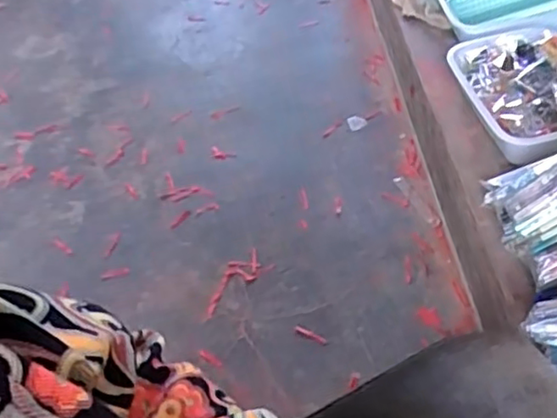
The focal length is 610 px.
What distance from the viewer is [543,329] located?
26.49 inches

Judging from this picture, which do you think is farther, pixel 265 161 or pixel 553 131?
pixel 265 161

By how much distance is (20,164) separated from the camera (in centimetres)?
152.6

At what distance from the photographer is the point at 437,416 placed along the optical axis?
0.39 meters

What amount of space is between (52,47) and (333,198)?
1075mm

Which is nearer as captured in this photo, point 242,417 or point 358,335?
point 242,417

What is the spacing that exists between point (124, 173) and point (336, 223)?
52.2 cm

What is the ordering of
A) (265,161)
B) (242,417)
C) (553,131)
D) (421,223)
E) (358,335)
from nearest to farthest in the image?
(242,417), (553,131), (358,335), (421,223), (265,161)

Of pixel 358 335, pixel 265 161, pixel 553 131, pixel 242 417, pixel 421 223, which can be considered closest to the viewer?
pixel 242 417

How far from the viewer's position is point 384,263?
108.9cm

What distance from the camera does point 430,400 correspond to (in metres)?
0.40

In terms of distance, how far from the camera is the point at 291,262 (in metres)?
1.13

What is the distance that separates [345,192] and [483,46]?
381 millimetres

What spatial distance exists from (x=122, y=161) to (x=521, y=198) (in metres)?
0.96

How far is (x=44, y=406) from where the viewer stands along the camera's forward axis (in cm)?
22.5

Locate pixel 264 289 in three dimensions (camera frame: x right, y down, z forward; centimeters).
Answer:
(-2.2, 14.2, 109.8)

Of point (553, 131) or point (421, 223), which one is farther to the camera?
point (421, 223)

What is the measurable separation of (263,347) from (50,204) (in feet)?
2.12

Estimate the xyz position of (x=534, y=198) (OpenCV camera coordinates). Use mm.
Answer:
(325, -13, 745)

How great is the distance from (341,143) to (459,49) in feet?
1.20

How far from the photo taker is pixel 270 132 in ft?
4.53

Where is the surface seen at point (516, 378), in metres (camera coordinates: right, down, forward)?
(0.161, 0.115, 0.396)

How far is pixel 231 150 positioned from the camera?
54.19 inches
